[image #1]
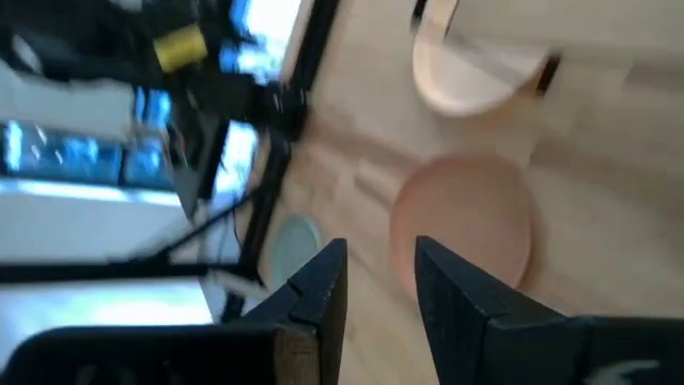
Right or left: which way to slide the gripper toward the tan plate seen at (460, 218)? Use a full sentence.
Relative to my fingers, the tan plate seen at (460, 218) is on my right.
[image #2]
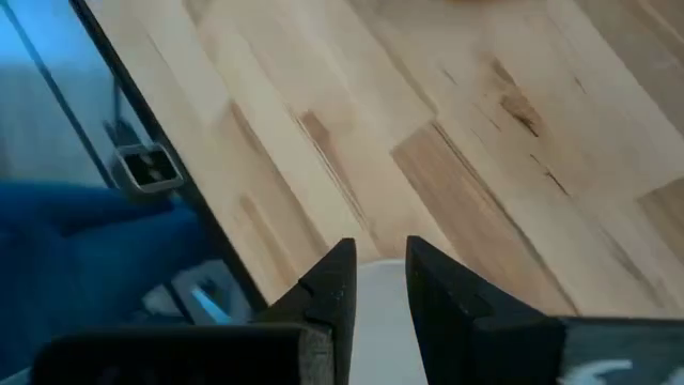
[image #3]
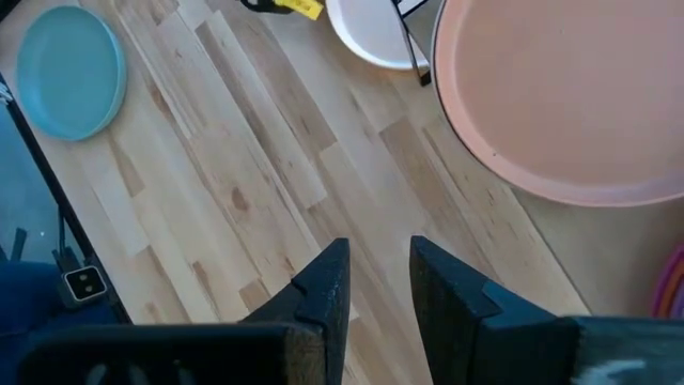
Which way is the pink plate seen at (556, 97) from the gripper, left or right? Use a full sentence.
The lateral correction needed for the pink plate seen at (556, 97) is to the right.
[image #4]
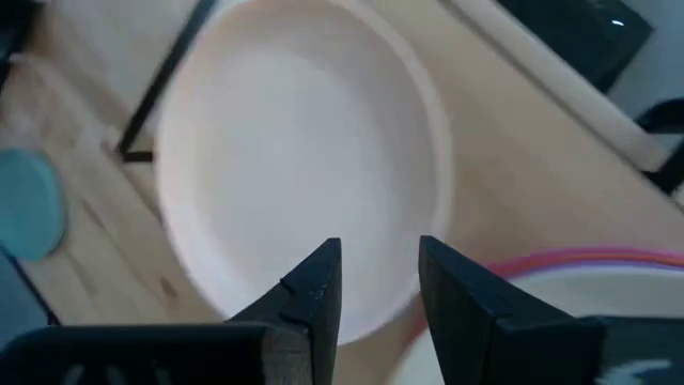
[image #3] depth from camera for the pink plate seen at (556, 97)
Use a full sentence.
The camera depth at the pink plate seen at (556, 97) is 225 millimeters.
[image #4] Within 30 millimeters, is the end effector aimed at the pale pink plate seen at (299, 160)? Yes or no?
No.
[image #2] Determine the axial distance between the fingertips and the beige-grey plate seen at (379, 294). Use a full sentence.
Counting only the direction the gripper points, the beige-grey plate seen at (379, 294) is ahead of the jaw tips by 130 millimeters.
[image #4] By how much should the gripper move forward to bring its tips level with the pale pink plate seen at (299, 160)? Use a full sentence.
Along where the gripper points, the separation between its tips and the pale pink plate seen at (299, 160) is 110 millimeters.
